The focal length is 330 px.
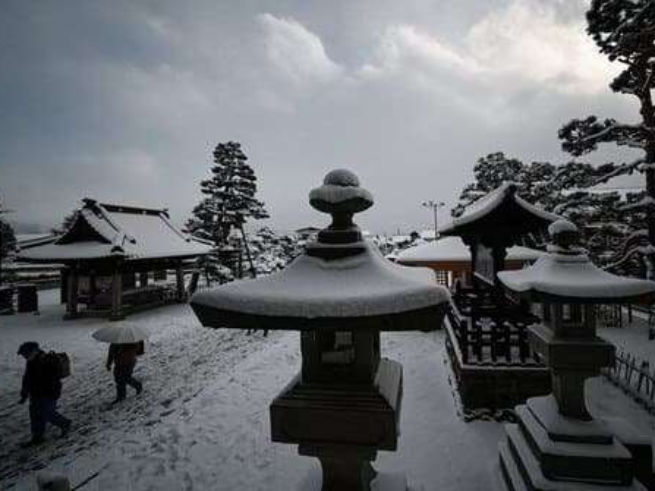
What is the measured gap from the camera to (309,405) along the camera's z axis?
282cm

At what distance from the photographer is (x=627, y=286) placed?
3.37 m

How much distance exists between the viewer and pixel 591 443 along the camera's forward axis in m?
3.83

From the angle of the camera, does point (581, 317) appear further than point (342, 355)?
Yes

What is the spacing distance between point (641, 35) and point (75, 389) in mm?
18710

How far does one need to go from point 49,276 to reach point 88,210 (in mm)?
23791

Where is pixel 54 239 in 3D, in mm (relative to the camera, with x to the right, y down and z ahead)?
(-13409, -319, 18911)

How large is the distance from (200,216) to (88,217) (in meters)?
10.5

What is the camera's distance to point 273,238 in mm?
40262

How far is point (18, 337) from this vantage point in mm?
14736

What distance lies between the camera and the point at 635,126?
9517 mm

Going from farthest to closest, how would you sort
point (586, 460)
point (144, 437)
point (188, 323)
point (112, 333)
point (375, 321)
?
point (188, 323) > point (112, 333) > point (144, 437) > point (586, 460) > point (375, 321)

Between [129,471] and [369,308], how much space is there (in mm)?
5903

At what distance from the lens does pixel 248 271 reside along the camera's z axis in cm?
3159

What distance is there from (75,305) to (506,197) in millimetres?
19764

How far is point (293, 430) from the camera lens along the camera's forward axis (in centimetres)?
288

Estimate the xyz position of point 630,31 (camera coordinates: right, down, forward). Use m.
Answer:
(9.40, -6.62, 8.85)

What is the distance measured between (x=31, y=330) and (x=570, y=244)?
19.7 meters

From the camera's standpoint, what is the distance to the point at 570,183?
1144 centimetres

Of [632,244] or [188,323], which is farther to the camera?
[188,323]

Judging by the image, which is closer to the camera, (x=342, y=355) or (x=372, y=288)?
(x=372, y=288)

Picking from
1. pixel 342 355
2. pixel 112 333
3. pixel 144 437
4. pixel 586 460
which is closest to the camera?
pixel 342 355

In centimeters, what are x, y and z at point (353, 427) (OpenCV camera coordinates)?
(24, 147, 272)
